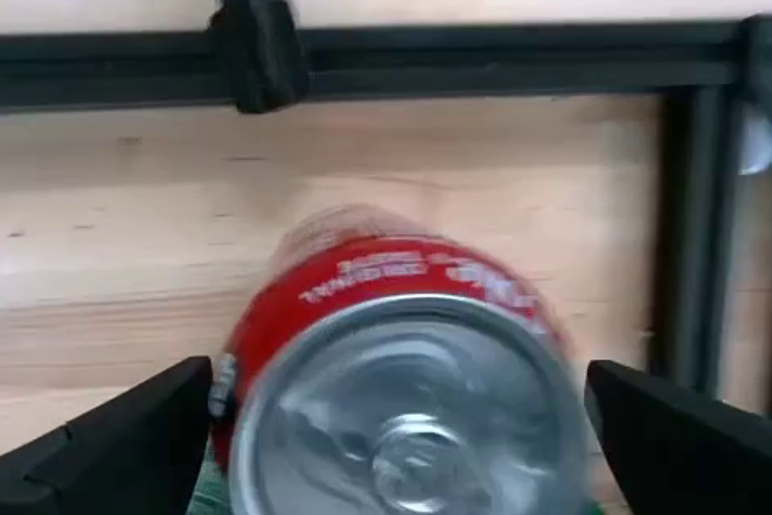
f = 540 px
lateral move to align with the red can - left 0.2 inches
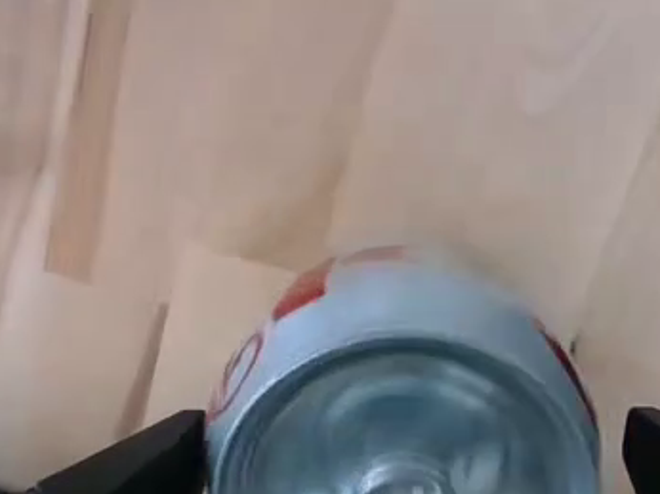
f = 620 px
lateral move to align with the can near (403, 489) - left 0.2 inches
